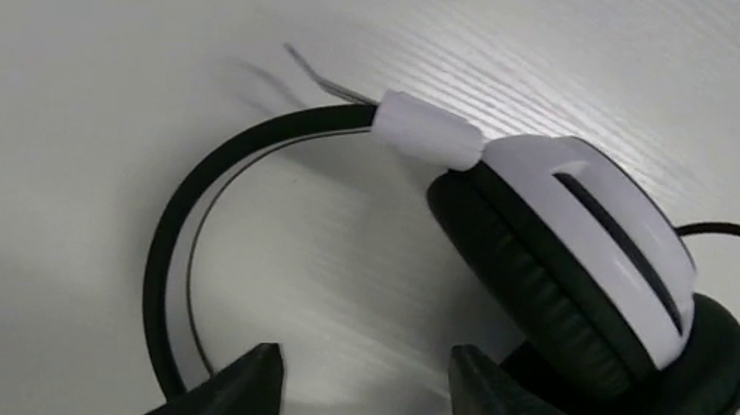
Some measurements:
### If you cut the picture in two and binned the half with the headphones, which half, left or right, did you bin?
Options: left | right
right

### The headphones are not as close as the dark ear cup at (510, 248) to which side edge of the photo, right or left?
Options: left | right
left

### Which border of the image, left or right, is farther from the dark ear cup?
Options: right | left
left

